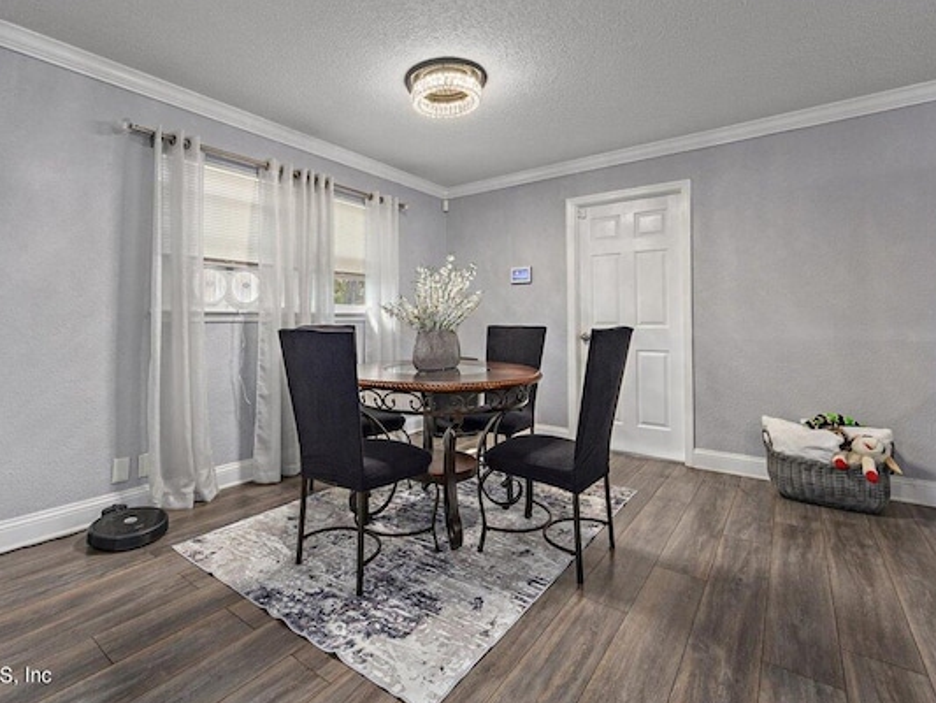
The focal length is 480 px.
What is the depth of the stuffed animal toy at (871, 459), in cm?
267.8
